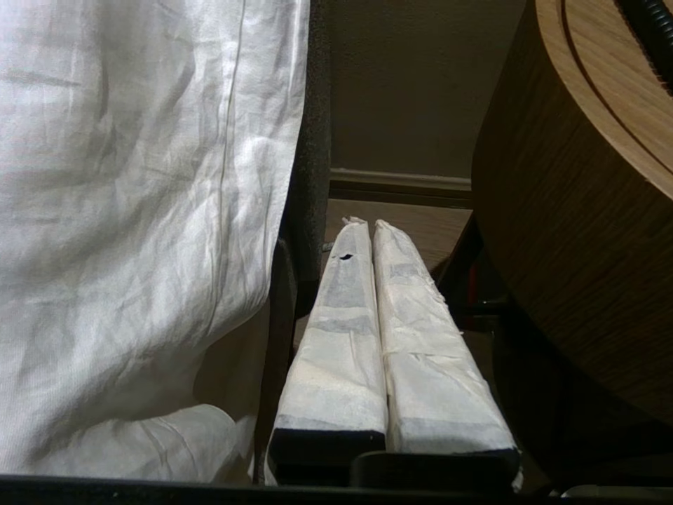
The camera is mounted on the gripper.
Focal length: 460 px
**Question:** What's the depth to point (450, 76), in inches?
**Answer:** 27

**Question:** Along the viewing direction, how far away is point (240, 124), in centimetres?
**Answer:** 24

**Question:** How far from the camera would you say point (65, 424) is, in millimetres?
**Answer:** 143

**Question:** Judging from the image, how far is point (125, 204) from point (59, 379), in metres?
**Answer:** 0.07

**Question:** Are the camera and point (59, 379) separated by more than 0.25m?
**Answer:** No.

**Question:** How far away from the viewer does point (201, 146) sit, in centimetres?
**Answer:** 22

